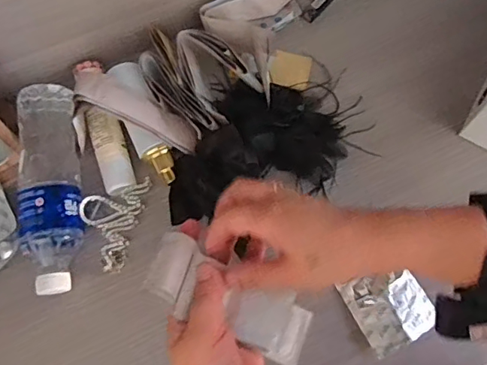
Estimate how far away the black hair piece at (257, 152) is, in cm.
56.9
